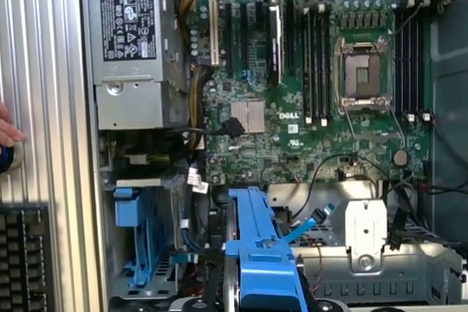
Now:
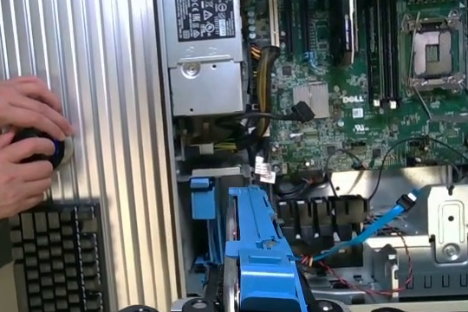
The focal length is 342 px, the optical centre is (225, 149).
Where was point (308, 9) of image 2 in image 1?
[247, 30]
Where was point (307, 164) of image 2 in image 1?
[243, 175]
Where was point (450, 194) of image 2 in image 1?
[365, 209]
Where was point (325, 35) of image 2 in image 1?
[264, 55]
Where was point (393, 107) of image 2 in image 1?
[323, 124]
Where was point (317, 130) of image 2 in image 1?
[255, 143]
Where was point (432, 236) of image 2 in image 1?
[349, 247]
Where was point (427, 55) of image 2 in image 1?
[358, 77]
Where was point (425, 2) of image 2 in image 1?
[357, 27]
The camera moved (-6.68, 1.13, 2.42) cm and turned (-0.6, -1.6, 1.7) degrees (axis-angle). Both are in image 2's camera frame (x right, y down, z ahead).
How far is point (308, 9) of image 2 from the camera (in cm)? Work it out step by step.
Match in image 1: (247, 30)
Lens distortion: small
With the camera's turn undone = (247, 30) rotated by (0.6, 1.6, -1.7) degrees = (253, 25)
Disparity in x = 253 - 308 = -55 px
Pixels from centre = 253 - 225 = 28 px
Depth = (focal length · move right - pixels from centre · move ahead) / disparity = (342 · (-6.68) - 28 · 2.42) / (-55) = (-2284.56 - 67.76) / (-55) = -2352.32 / (-55) = 42.8 cm
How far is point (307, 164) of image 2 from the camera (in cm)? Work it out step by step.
Match in image 1: (243, 175)
Lens distortion: small
With the camera's turn undone = (243, 175) rotated by (0.6, 1.6, -1.7) degrees = (253, 171)
Disparity in x = 253 - 307 = -54 px
Pixels from centre = 253 - 225 = 28 px
Depth = (focal length · move right - pixels from centre · move ahead) / disparity = (342 · (-6.68) - 28 · 2.42) / (-54) = (-2284.56 - 67.76) / (-54) = -2352.32 / (-54) = 43.6 cm
